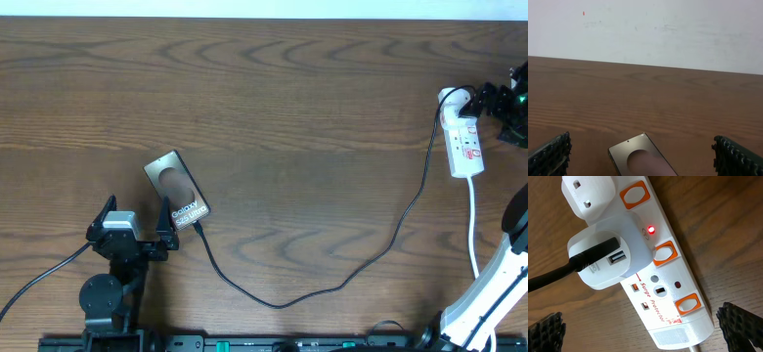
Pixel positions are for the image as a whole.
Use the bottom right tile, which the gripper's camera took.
**Question:** distance gripper fingertips→the white adapter at (599,278) in mm? No need to be exact. Don't use digits.
**Answer:** Forty-eight millimetres

**Question:** lateral/vertical alignment correction for the red light at (650,228)
Measure in mm. No need to be exact. Don't use digits.
**Answer:** Right by thirteen millimetres, up by forty-two millimetres

**Question:** Determine the left-right offset of the socket at (675,303) from the fingertips. Measure in mm. No need to be exact. Don't use digits.
**Answer:** Right by thirty-eight millimetres

**Question:** how far ahead of the gripper tips is the red light at (650,228) along its axis
Measure in mm. No need to be exact. Don't use digits.
**Answer:** Sixty-two millimetres

